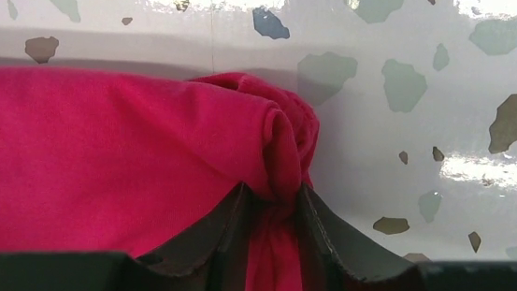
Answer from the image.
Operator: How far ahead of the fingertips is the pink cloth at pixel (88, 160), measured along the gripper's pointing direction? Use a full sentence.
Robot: Projected onto the approach axis, the distance from the fingertips to the pink cloth comes to 0.9 centimeters.
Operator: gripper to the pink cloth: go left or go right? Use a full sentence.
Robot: Compared with the jaws, the pink cloth is off to the left.
